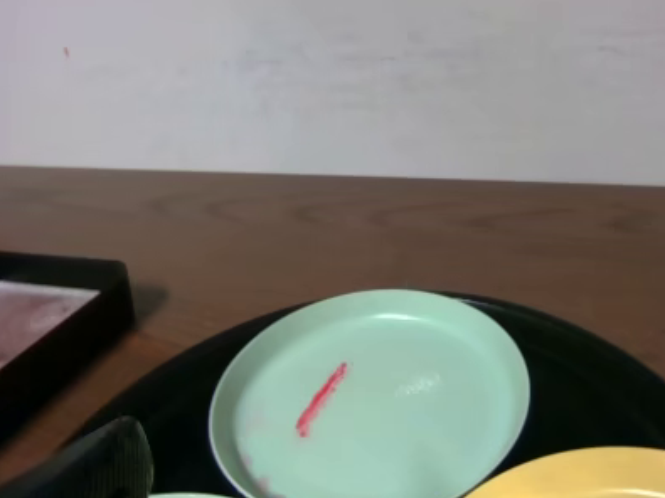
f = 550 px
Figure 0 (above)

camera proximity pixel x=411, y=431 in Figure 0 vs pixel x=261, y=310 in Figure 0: pixel x=411, y=431 in Figure 0
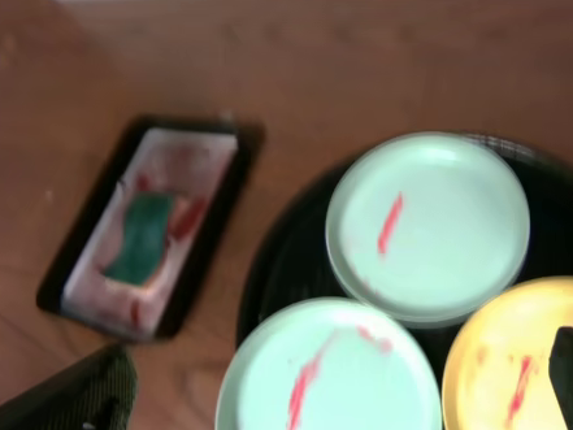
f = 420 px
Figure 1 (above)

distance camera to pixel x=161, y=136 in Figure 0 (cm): 75.7
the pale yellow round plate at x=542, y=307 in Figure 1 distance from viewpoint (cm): 31.7
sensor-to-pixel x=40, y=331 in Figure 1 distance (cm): 54.3
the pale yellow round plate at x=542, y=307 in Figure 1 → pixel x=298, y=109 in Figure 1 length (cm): 35.0
